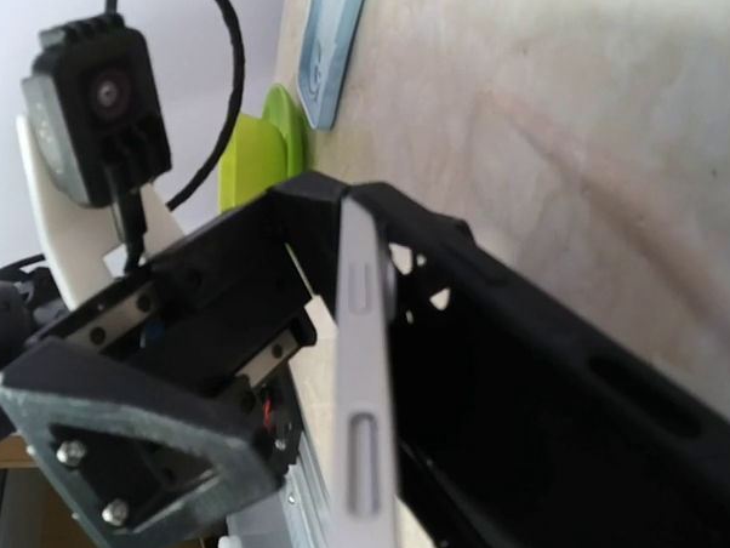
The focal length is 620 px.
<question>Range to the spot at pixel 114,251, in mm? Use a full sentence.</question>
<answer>Seen from the camera, the spot at pixel 114,251 lies at a depth of 205 mm.</answer>
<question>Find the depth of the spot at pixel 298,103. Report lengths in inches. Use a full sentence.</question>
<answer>The spot at pixel 298,103 has a depth from the camera of 19.9 in.</answer>
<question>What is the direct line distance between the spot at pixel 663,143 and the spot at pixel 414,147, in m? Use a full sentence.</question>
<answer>In the real scene, the spot at pixel 663,143 and the spot at pixel 414,147 are separated by 0.154 m, point to point.</answer>
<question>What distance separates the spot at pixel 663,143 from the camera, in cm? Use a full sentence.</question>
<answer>The distance from the camera to the spot at pixel 663,143 is 14.2 cm.</answer>
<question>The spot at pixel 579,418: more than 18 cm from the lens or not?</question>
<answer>no</answer>
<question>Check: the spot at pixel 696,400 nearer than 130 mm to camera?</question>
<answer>yes</answer>
